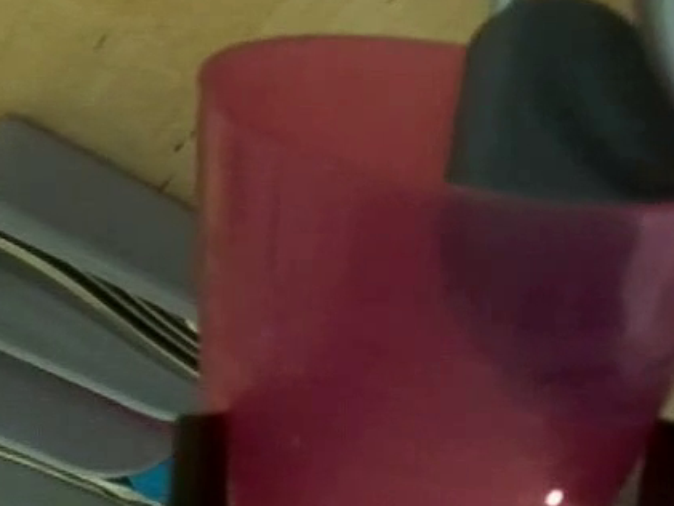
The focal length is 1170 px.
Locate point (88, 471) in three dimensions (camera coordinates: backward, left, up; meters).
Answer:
(-0.415, 0.090, -0.079)

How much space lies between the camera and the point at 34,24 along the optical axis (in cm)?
30.4

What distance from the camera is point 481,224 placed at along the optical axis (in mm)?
133

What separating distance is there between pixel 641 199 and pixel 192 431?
0.206ft

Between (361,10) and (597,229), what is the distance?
0.548 feet

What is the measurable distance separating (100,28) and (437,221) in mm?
192

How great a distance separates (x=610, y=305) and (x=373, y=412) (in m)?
0.031

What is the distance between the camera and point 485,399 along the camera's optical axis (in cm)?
14.2

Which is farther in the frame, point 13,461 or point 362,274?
point 13,461

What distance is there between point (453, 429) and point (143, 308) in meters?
0.231

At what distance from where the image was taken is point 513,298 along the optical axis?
0.136 m

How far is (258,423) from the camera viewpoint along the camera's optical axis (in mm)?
154

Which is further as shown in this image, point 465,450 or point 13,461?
point 13,461

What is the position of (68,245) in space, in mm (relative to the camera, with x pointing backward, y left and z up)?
(-305, 71, 2)

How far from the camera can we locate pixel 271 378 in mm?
150

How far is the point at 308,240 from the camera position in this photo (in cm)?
13.8

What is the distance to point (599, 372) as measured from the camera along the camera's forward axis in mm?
144

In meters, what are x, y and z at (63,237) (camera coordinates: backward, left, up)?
(-0.304, 0.072, 0.004)

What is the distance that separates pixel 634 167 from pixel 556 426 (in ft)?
0.108

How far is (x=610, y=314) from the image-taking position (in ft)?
0.458
